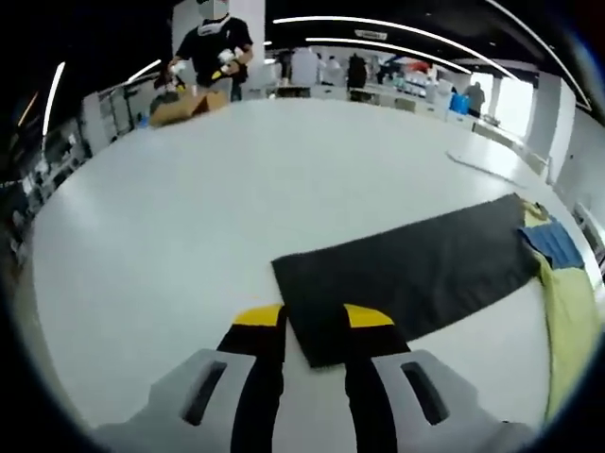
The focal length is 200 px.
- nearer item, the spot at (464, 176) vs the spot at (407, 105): The spot at (464, 176)
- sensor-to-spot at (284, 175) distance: 28 centimeters
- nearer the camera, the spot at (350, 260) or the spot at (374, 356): The spot at (374, 356)
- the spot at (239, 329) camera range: 8 centimeters
